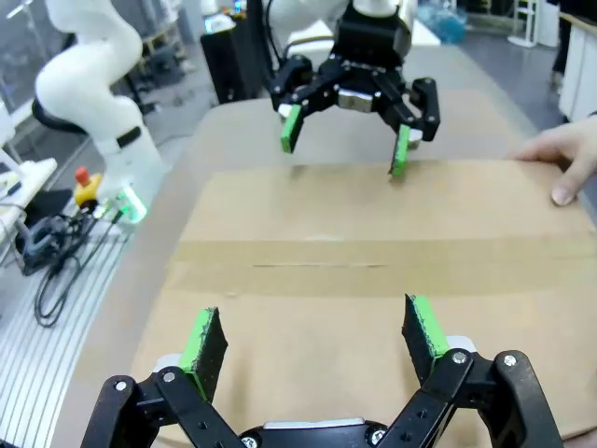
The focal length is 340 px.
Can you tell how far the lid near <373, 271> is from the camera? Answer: The depth is 22 centimetres.
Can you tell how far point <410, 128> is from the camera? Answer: The depth is 27 centimetres.
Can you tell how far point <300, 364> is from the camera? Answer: The depth is 18 centimetres.
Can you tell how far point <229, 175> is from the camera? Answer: The depth is 32 centimetres.
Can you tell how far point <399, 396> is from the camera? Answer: The depth is 16 centimetres.
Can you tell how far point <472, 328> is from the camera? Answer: The depth is 18 centimetres.
